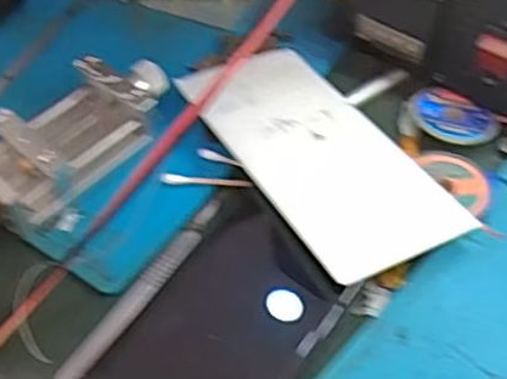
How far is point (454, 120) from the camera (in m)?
0.392
